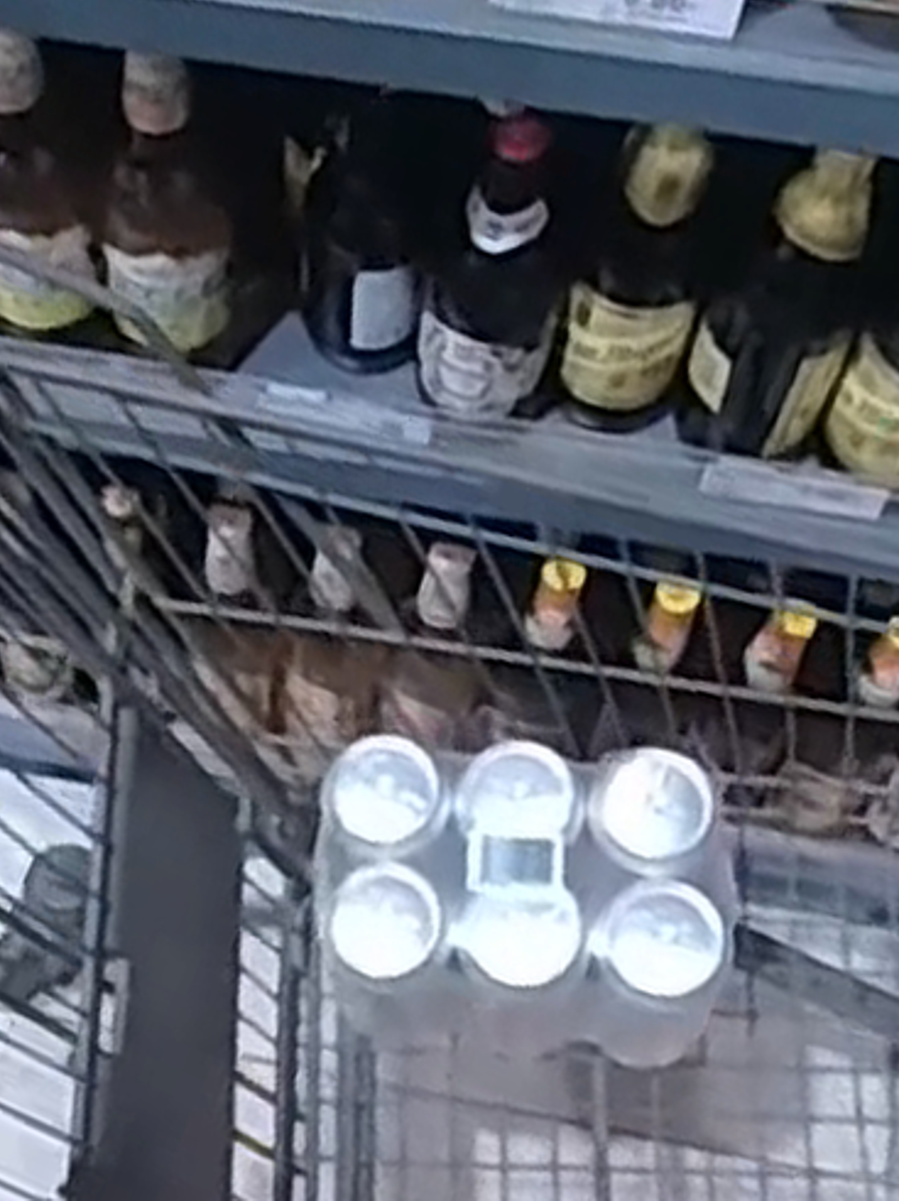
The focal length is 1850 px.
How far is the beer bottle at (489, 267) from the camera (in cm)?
99.4
